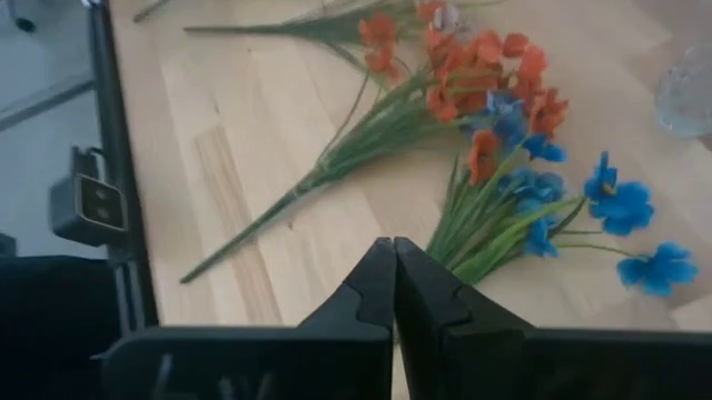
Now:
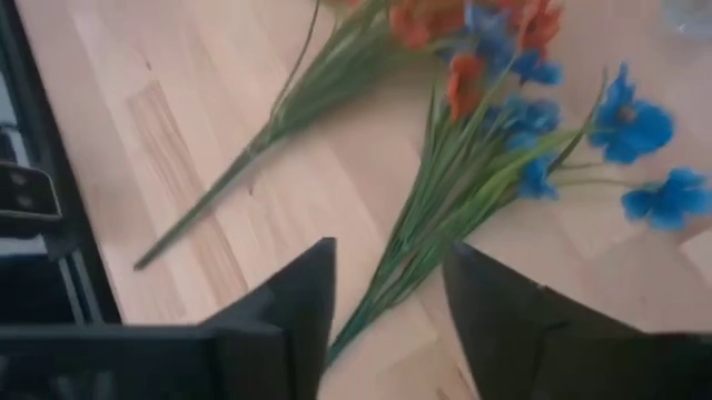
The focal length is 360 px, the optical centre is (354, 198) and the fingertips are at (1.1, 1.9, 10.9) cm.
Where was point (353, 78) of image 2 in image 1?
[390, 140]
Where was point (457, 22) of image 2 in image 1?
[481, 105]
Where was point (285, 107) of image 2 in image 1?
[329, 158]
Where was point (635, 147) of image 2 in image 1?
[616, 217]
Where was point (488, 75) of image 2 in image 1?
[504, 149]
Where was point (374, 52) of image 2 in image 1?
[410, 122]
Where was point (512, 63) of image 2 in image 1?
[523, 142]
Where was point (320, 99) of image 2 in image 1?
[361, 154]
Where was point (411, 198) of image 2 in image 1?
[430, 245]
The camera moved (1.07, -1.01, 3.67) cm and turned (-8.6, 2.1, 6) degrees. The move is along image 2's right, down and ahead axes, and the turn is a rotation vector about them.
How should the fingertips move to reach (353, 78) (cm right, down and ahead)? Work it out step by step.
Same point in image 1: (390, 140)
Lens distortion: small
Without the rotation = (390, 140) rotated by (8.6, -2.1, -6) degrees = (368, 80)
Parallax in x = 368 - 353 = 15 px
Pixels from centre = 368 - 354 = 14 px
Depth = (focal length * move right - pixels from centre * move ahead) / parallax = (360 * 1.07 - 14 * 3.67) / 15 = (385.2 - 51.38) / 15 = 333.82 / 15 = 22.3 cm
Right of the camera = (x - centre x) * depth / focal length = (353 - 354) * 22.3 / 360 = -0.1 cm
Down from the camera = (y - centre y) * depth / focal length = (78 - 198) * 22.3 / 360 = -7.4 cm
Offset = (right, down, depth) - fingertips = (-0.1, -7.4, 22.3) - (1.1, 1.9, 10.9) = (-1.2, -9.3, 11.4) cm
If I closed now, would that point be between the fingertips? no
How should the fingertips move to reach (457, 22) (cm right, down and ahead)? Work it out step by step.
Same point in image 1: (481, 105)
Lens distortion: small, but there's too little parallax to triangulate reliably
Estimated depth: about 19.9 cm
Right of the camera = (x - centre x) * depth / focal length = (457 - 354) * 19.9 / 360 = 5.7 cm
Down from the camera = (y - centre y) * depth / focal length = (22 - 198) * 19.9 / 360 = -9.7 cm
Offset = (right, down, depth) - fingertips = (5.7, -9.7, 19.9) - (1.1, 1.9, 10.9) = (4.6, -11.6, 9.0) cm
If I closed now, would that point be between the fingertips? no
